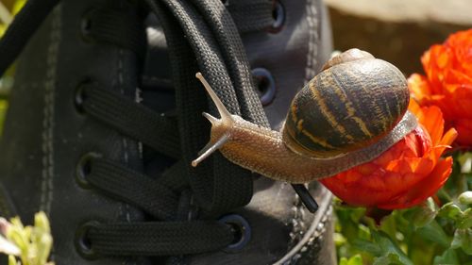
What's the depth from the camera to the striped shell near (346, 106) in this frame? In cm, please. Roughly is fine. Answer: 28 centimeters.
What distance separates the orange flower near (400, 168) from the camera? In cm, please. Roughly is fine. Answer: 29 centimeters.
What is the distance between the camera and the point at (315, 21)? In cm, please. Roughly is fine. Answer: 35 centimeters.
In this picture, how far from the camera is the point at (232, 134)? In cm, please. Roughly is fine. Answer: 30 centimeters.
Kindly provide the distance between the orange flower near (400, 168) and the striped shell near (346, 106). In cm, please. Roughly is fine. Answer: 2 centimeters.
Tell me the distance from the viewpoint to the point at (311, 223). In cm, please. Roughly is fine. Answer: 32 centimeters.
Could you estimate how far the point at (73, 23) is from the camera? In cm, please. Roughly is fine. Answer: 36 centimeters.
